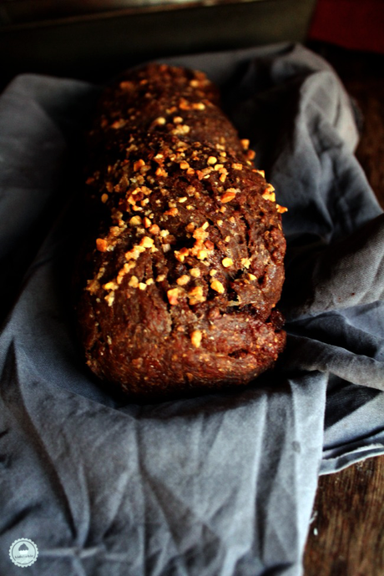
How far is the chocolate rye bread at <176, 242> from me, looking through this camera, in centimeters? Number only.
42.6
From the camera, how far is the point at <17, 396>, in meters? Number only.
0.420
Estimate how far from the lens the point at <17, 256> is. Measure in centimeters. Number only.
51.8
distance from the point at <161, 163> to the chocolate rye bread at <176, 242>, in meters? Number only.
0.057
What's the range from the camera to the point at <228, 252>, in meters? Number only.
0.428
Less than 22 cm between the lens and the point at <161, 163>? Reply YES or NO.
NO.
